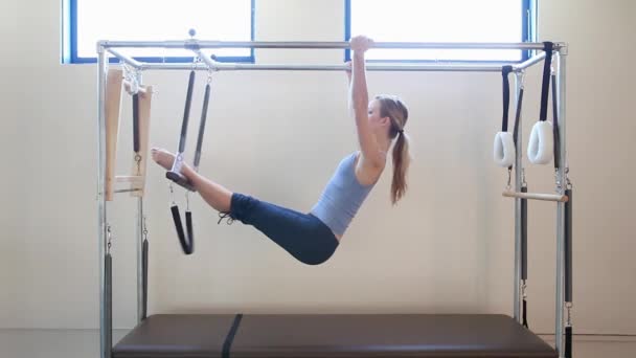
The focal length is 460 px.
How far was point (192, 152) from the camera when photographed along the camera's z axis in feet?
9.02

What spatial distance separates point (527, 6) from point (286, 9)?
4.88 ft

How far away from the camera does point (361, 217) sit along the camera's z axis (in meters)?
2.72

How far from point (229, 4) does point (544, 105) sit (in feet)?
6.34

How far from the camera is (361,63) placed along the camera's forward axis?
1.93 meters

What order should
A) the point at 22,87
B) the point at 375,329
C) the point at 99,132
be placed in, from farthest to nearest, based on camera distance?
the point at 22,87 > the point at 375,329 > the point at 99,132

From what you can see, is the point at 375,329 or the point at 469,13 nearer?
the point at 375,329

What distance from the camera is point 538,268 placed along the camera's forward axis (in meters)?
2.73

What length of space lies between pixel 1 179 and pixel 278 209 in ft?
5.92

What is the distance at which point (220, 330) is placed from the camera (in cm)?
228

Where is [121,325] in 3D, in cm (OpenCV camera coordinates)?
(-117, 87, 274)

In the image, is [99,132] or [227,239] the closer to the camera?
[99,132]

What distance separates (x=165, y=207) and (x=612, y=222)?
2639 millimetres

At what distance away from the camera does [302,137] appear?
2.72m

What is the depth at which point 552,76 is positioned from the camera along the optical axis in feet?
6.72

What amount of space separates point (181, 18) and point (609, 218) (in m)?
2.87

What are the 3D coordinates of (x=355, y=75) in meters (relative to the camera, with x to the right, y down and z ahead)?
(0.15, -0.43, 1.92)

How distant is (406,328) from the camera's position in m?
2.33

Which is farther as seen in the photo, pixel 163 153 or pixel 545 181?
pixel 545 181

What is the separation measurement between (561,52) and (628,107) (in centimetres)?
110

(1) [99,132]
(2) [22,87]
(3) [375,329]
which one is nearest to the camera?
(1) [99,132]

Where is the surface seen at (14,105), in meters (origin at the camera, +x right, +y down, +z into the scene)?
(-1.80, -0.44, 2.72)

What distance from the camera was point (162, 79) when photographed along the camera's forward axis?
8.92 ft
